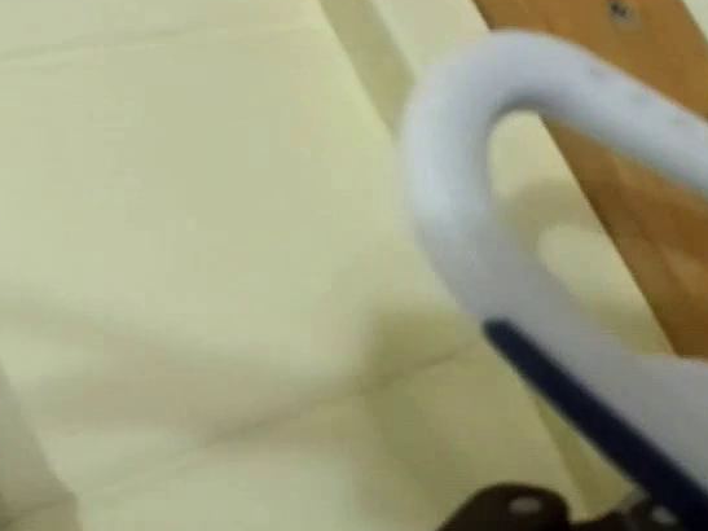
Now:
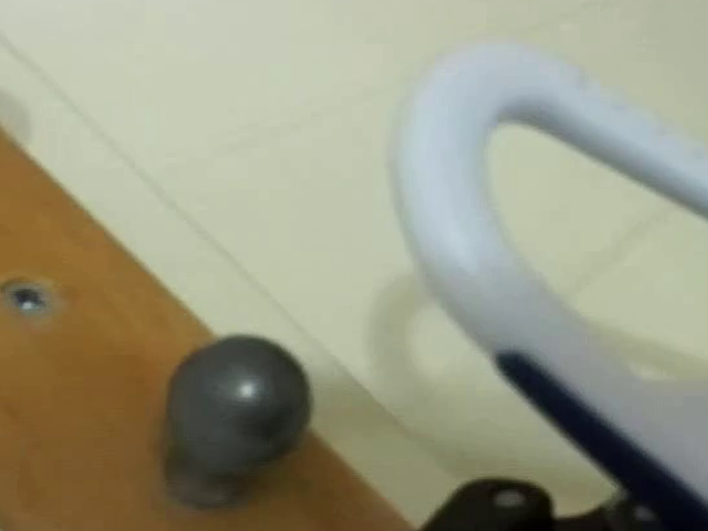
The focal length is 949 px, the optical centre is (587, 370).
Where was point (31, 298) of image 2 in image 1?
[620, 12]
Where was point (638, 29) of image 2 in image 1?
out of view
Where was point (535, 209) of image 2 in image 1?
out of view
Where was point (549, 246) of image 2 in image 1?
out of view
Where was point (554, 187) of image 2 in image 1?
out of view
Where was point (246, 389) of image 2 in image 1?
out of view
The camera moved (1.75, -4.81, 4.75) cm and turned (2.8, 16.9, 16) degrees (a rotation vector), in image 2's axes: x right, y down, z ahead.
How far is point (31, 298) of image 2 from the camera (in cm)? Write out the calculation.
Same point in image 1: (620, 12)
Lens distortion: small
With the camera's turn undone = (620, 12) rotated by (-2.8, -16.9, -16) degrees = (241, 92)
Disparity in x = 241 − 31 = 210 px
Pixels from centre = 241 − 587 = -346 px
Depth = (focal length × move right − pixels from centre × move ahead) ÷ disparity = (949 × 1.75 − (-346) × 4.75) ÷ 210 = (1660.75 − (-1643.5)) ÷ 210 = 3304.25 ÷ 210 = 15.7 cm
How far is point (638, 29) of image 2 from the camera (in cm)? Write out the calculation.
Same point in image 1: out of view, so can't triangulate
Depth ≈ 42.7 cm
